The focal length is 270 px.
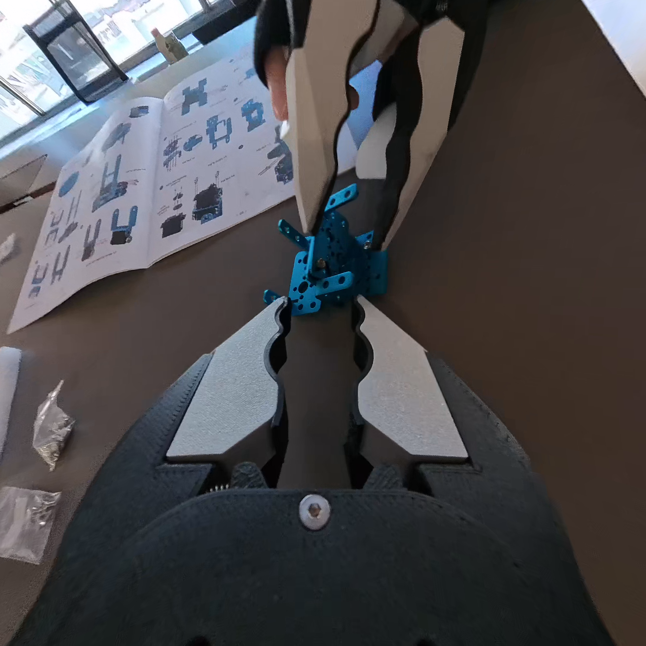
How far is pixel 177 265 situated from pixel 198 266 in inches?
0.94

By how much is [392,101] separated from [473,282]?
10.4 cm

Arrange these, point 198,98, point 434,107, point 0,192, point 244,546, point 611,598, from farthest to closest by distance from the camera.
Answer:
point 0,192, point 198,98, point 434,107, point 611,598, point 244,546

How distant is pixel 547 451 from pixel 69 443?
302 mm

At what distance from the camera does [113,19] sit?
2.497 m

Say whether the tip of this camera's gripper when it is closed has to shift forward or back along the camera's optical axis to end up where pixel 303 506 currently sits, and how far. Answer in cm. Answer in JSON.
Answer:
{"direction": "back", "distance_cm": 10.1}

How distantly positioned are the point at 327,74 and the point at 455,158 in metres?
0.107

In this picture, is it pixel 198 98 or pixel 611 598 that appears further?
pixel 198 98

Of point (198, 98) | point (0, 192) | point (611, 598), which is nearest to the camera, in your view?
point (611, 598)

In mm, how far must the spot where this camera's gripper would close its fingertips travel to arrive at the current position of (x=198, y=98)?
346

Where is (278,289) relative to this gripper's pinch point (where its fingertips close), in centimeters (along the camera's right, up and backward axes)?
(-3.0, 0.9, -3.4)

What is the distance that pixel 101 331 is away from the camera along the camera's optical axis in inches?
9.48

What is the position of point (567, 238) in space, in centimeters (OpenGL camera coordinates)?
(12.1, 4.2, -13.4)

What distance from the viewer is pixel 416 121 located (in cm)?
12.5

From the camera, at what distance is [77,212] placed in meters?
0.327

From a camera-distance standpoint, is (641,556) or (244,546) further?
(641,556)

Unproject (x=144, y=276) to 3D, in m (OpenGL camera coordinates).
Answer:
(-0.162, 0.042, -0.247)

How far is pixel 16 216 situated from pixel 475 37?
61.8 centimetres

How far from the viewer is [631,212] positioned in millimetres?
127

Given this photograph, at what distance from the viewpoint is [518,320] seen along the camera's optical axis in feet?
0.424

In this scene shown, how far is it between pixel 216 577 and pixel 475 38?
0.696 feet

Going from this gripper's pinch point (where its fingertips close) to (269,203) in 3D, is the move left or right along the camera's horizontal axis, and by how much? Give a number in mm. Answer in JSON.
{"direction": "left", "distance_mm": 43}

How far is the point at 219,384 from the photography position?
82 millimetres

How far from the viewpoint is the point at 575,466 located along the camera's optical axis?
105 millimetres

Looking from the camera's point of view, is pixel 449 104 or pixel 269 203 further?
pixel 269 203

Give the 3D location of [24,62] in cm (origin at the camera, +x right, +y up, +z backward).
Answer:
(-306.8, 267.4, -278.1)

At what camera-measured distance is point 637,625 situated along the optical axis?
0.087m
